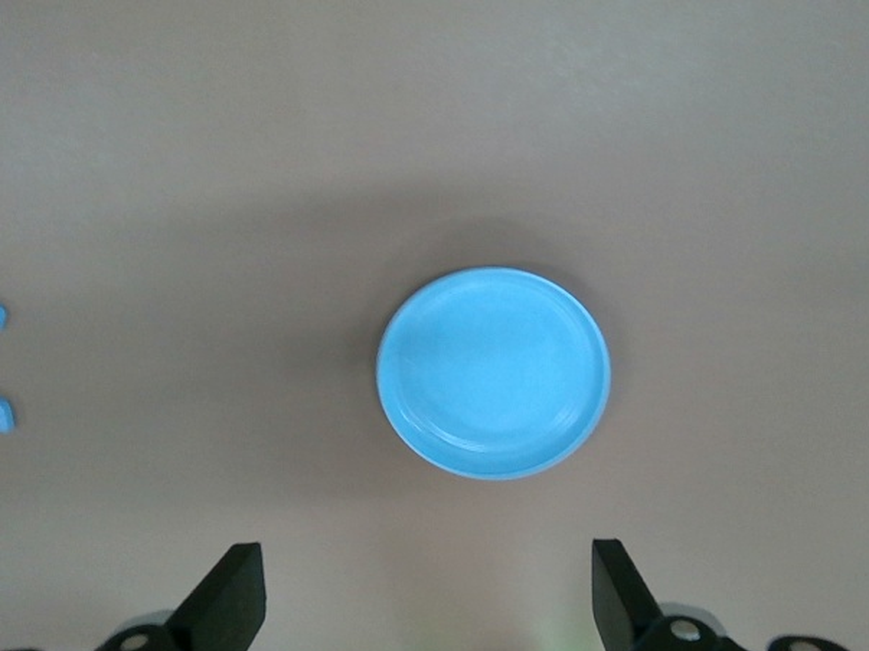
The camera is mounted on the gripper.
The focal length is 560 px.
To be in line with the blue plate at (495, 370), the fingertips should slide 1.6 inches to the right.
Depth-wise, along the approach, the blue plate at (495, 370) lies in front of the fingers by 13.2 inches.
